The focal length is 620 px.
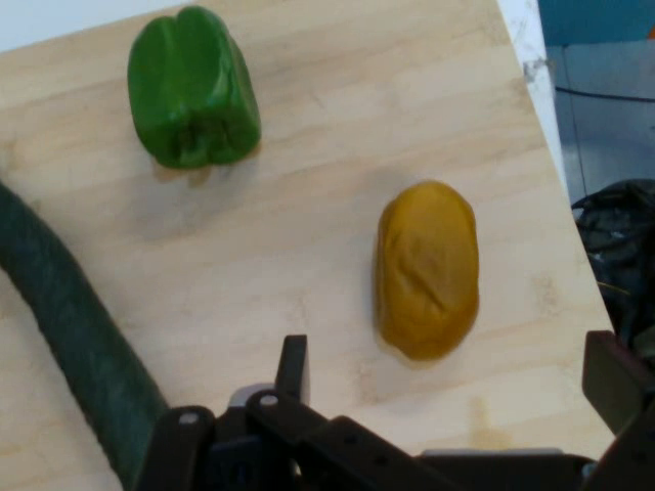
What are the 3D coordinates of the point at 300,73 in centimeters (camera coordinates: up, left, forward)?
(11.2, 1.8, 40.3)

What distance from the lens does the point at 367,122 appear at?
0.389 meters

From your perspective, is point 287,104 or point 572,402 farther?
point 287,104

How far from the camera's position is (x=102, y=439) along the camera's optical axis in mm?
319

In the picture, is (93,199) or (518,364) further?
(93,199)

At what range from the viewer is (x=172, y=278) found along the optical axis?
0.374 meters

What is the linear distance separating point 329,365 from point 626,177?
80.3cm

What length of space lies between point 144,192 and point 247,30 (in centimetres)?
12.9

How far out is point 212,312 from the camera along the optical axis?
1.199ft

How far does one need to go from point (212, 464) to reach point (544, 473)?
6.1 cm

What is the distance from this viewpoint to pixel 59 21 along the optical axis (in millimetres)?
439

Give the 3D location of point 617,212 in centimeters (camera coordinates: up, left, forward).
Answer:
(4.2, -37.0, 79.9)

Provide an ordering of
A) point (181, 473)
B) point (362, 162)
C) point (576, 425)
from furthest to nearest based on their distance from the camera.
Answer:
point (362, 162)
point (576, 425)
point (181, 473)

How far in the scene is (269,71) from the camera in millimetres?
406

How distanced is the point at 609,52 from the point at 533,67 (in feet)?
2.464

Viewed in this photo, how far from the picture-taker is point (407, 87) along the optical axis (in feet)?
1.285

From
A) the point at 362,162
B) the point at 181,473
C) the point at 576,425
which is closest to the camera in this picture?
the point at 181,473

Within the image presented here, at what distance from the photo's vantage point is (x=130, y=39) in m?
0.423

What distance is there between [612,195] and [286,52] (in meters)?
0.562

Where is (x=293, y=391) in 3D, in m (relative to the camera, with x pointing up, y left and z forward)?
(-0.033, 0.008, 0.140)

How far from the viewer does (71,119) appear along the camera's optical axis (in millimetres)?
413

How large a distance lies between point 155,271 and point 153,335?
0.039 metres
